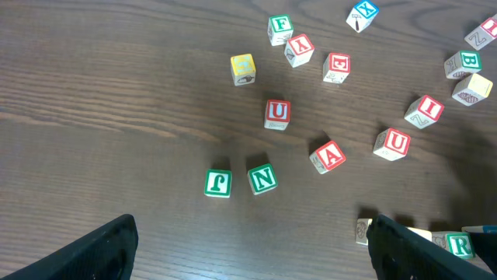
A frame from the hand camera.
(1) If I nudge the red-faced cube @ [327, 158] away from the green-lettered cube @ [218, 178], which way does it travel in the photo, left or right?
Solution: Right.
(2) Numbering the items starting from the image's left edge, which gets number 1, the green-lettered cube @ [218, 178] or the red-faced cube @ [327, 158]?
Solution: The green-lettered cube.
